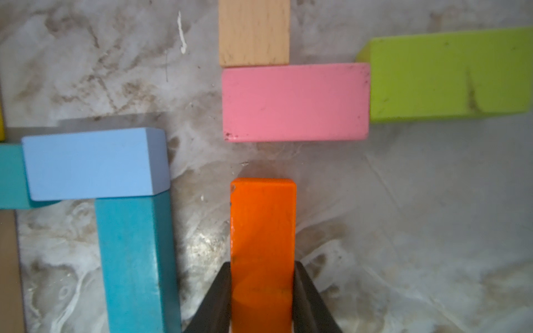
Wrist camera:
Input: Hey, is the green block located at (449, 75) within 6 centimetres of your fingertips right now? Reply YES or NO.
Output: NO
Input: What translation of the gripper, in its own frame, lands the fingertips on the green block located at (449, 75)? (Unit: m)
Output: 0.073 metres right; 0.085 metres up; 0.018 metres forward
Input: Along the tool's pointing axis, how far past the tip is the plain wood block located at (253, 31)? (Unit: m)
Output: 0.028 metres
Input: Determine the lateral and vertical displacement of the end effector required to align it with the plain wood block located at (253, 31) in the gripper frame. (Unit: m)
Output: 0.005 metres left; 0.099 metres up
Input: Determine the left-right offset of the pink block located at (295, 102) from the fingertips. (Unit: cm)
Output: 1.3 centimetres right
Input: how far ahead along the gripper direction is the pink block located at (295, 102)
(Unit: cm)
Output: 1.7 centimetres
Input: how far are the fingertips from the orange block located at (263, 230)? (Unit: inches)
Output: 1.1 inches
